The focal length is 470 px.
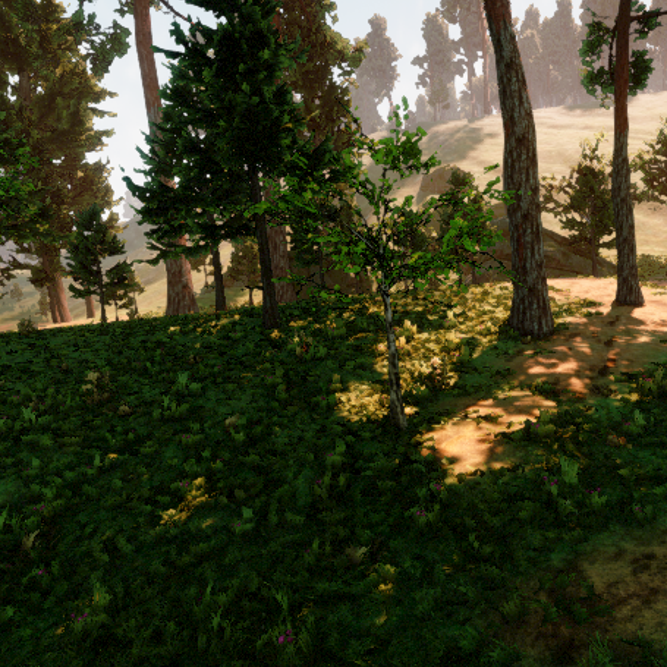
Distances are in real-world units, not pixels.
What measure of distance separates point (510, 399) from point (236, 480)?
548 cm

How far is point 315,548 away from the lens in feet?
19.3

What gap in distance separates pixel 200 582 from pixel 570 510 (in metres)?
4.50

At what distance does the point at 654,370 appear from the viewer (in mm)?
9950

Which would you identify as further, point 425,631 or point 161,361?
point 161,361

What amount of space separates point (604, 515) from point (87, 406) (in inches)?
390

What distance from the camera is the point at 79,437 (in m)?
9.48

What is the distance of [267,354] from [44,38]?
129 ft

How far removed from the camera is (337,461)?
7.70 m

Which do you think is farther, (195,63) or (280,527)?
(195,63)

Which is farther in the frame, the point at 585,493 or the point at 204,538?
the point at 204,538

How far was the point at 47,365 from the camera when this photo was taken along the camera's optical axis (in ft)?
49.9

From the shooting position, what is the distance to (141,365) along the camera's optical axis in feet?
44.9

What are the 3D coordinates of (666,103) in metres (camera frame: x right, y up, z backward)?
(53.76, 37.14, -67.62)

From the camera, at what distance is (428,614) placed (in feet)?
15.7

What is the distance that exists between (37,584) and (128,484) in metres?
1.91

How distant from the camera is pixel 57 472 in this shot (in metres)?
8.48

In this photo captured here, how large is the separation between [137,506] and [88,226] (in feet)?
70.6

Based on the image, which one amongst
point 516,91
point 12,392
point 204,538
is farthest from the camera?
point 12,392

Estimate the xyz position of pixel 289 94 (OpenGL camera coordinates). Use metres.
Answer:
(-1.36, 7.72, -14.70)

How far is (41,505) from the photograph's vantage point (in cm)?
765

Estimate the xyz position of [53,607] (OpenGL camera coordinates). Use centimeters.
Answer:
(-307, -301, -588)

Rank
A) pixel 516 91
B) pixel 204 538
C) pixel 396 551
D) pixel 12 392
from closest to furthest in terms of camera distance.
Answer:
pixel 396 551
pixel 204 538
pixel 516 91
pixel 12 392
